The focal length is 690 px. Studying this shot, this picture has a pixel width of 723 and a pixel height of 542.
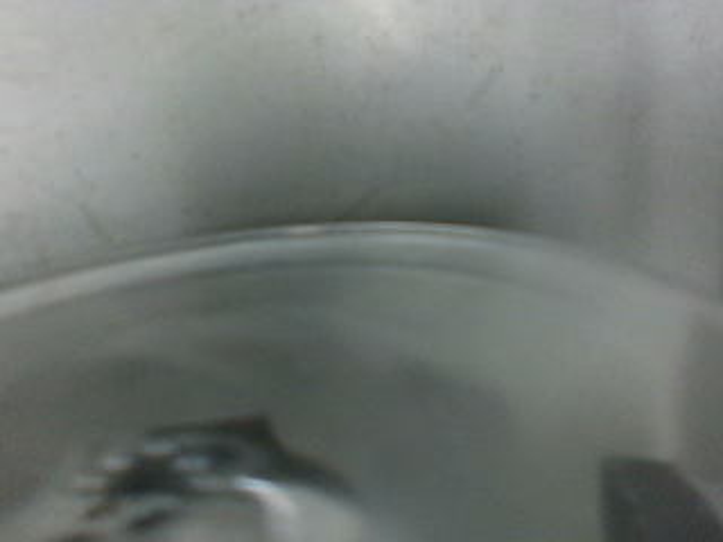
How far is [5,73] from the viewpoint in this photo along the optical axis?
0.07 metres

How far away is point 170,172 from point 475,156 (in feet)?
0.12

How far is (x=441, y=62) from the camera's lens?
7.9cm

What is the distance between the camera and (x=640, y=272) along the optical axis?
0.308 ft

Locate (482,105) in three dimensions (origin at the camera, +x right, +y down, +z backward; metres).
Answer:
(0.013, -0.019, -0.081)

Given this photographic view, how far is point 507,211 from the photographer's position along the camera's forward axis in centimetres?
8.6

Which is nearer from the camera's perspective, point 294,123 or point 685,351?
point 294,123

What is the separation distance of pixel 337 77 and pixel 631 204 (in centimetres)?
4.3

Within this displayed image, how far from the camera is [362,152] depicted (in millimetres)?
79

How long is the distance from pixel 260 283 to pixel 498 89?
0.118 feet

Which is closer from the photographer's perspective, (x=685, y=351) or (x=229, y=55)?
(x=229, y=55)

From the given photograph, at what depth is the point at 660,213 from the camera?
0.305 ft

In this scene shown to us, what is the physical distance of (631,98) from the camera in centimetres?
8.7

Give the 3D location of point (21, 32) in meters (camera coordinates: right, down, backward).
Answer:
(-0.034, -0.023, -0.066)

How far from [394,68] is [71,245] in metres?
0.04

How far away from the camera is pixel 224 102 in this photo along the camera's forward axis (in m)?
0.07

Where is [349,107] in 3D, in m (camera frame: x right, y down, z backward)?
(-0.003, -0.018, -0.077)

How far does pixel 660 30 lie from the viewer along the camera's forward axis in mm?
86

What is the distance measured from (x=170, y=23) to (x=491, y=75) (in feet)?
0.12

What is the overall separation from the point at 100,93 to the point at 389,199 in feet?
0.11
